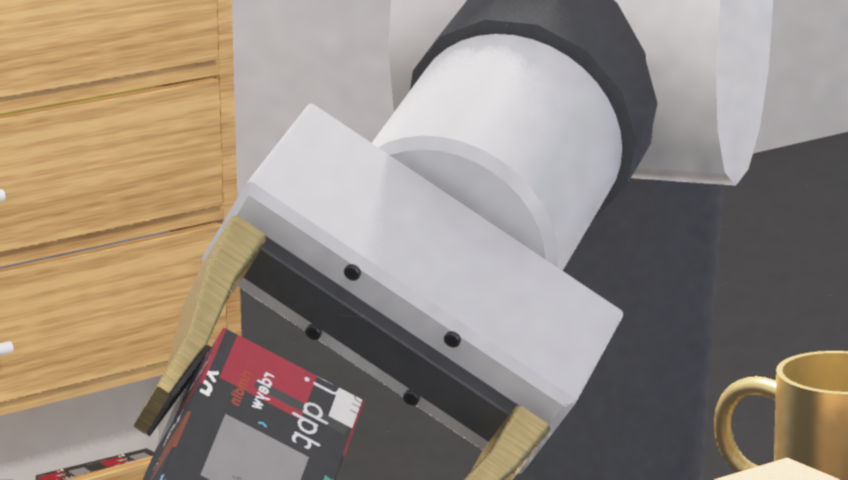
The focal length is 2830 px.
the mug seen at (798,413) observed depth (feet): 4.9
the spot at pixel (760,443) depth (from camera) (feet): 11.4
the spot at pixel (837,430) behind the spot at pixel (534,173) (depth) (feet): 2.1
